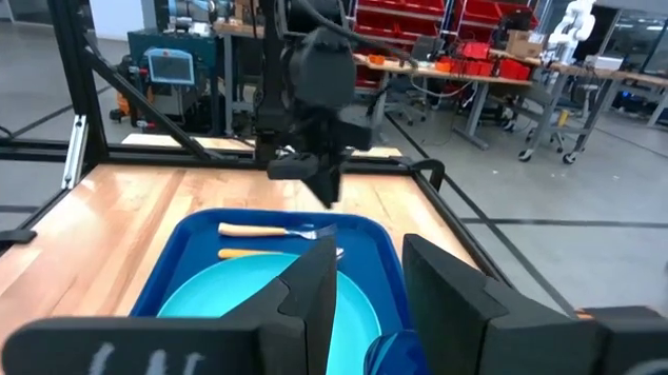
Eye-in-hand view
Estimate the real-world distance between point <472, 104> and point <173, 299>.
Approx. 3.76 m

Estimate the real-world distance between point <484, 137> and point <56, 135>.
Approx. 4.01 m

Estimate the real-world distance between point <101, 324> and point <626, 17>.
Approx. 6.14 m

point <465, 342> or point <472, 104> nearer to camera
Point <465, 342>

